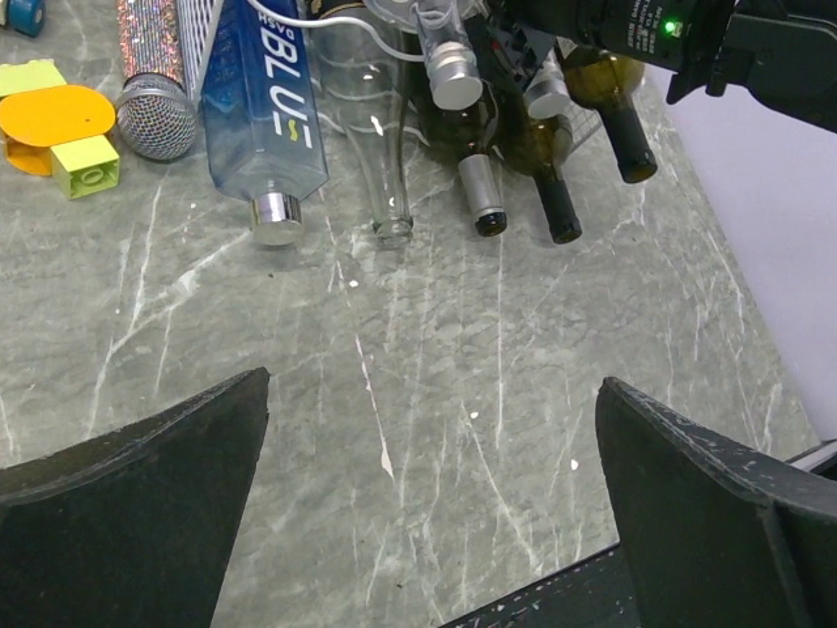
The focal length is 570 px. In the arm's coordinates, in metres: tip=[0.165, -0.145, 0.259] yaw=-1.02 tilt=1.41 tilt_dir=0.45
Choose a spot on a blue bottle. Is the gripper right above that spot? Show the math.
Blue bottle: at (268, 166)
Spot straight below the gripper: (218, 514)
Gap right in the picture ~ -0.026 m, ignoring height (the point only appears right of the landing spot because of the viewpoint)
Gap up in the picture ~ 0.202 m
Picture right, in the arm's axes = (cos(yaw), sin(yaw)) = (cos(-1.02), sin(-1.02)) = (0.523, -0.852)
Picture up, in the arm's axes = (-sin(yaw), cos(yaw)) = (0.852, 0.523)
Move = gap right * picture right + gap up * picture up = -0.026 * (0.523, -0.852) + 0.202 * (0.852, 0.523) = (0.159, 0.128) m
Target = tip + move = (0.165, -0.145) + (0.159, 0.128) = (0.324, -0.017) m
Distance to move = sqrt(0.159**2 + 0.128**2) = 0.204 m
Lined up (within 0.02 m)? 0.204 >= 0.02, so no
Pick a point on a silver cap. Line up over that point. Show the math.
Silver cap: at (276, 208)
Spot straight below the gripper: (218, 514)
Gap right in the picture ~ -0.014 m, ignoring height (the point only appears right of the landing spot because of the viewpoint)
Gap up in the picture ~ 0.184 m
Picture right, in the arm's axes = (cos(yaw), sin(yaw)) = (cos(-1.02), sin(-1.02)) = (0.523, -0.852)
Picture up, in the arm's axes = (-sin(yaw), cos(yaw)) = (0.852, 0.523)
Move = gap right * picture right + gap up * picture up = -0.014 * (0.523, -0.852) + 0.184 * (0.852, 0.523) = (0.149, 0.108) m
Target = tip + move = (0.165, -0.145) + (0.149, 0.108) = (0.314, -0.037) m
Distance to move = sqrt(0.149**2 + 0.108**2) = 0.184 m
Lined up already (within 0.02 m)? 0.184 >= 0.02, so no
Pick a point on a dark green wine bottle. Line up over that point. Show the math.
Dark green wine bottle: at (603, 75)
Spot straight below the gripper: (218, 514)
Gap right in the picture ~ 0.204 m
Gap up in the picture ~ 0.353 m
Picture right, in the arm's axes = (cos(yaw), sin(yaw)) = (cos(-1.02), sin(-1.02)) = (0.523, -0.852)
Picture up, in the arm's axes = (-sin(yaw), cos(yaw)) = (0.852, 0.523)
Move = gap right * picture right + gap up * picture up = 0.204 * (0.523, -0.852) + 0.353 * (0.852, 0.523) = (0.407, 0.011) m
Target = tip + move = (0.165, -0.145) + (0.407, 0.011) = (0.572, -0.134) m
Distance to move = sqrt(0.407**2 + 0.011**2) = 0.407 m
Lined up already (within 0.02 m)? 0.407 >= 0.02, so no
